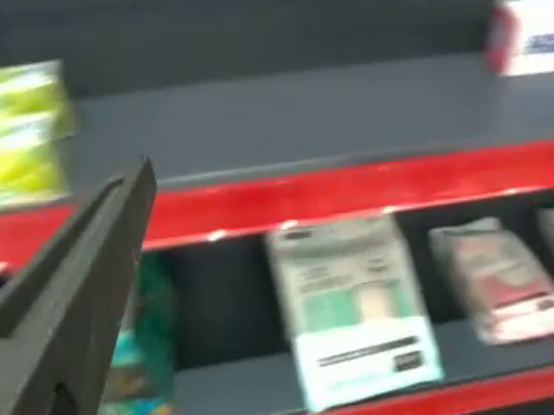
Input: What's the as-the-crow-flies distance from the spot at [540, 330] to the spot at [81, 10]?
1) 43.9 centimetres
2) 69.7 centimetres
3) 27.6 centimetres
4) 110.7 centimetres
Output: 2
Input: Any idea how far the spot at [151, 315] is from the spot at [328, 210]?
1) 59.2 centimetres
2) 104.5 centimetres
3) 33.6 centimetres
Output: 3
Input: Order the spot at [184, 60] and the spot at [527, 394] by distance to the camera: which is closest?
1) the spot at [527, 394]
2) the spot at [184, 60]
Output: 2
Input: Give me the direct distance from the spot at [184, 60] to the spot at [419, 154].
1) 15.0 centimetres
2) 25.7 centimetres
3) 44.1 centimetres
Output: 2
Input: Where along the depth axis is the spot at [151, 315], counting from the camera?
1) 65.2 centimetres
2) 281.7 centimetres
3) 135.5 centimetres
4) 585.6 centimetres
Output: 1
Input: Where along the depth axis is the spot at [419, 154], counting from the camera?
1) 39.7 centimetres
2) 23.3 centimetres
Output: 1
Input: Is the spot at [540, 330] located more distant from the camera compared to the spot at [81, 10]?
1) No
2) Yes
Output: 2
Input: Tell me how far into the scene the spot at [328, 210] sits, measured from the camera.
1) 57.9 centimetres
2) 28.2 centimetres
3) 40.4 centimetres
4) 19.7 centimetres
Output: 3
